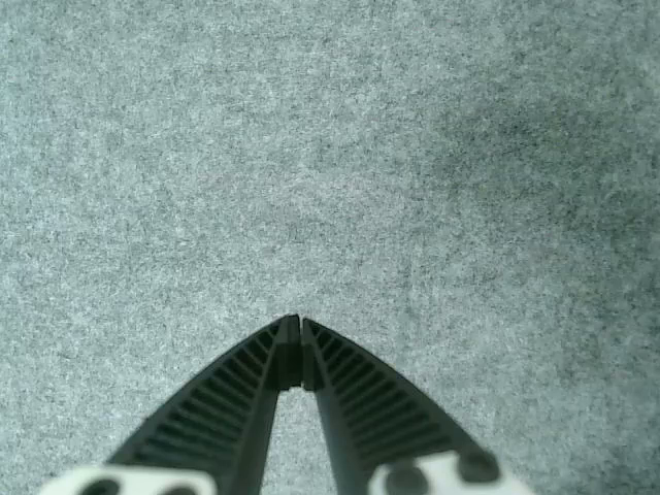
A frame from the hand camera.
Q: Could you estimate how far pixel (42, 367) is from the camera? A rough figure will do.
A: That's 12 in.
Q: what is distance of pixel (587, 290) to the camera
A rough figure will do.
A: The camera is 10 in from pixel (587, 290).
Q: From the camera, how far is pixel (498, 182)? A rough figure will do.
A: About 10 in.
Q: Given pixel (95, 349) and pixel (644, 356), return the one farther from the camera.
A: Pixel (95, 349) is farther.
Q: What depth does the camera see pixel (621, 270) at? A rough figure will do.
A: 9 in.
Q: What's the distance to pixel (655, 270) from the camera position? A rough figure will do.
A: Maybe 9 in.
